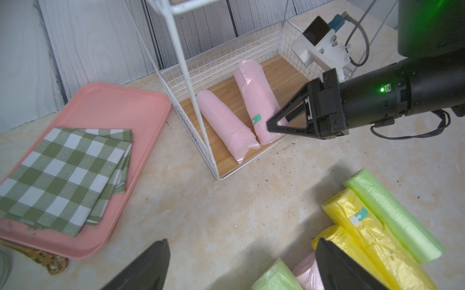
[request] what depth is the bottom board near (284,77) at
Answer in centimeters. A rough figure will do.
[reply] approximately 38 centimeters
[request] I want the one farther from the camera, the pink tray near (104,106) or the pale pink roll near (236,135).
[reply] the pink tray
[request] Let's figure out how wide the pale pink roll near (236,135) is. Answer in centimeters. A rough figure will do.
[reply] approximately 4 centimeters
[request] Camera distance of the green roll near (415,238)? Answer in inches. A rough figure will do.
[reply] approximately 8 inches
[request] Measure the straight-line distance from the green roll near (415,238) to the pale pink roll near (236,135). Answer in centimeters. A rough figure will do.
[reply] approximately 27 centimeters
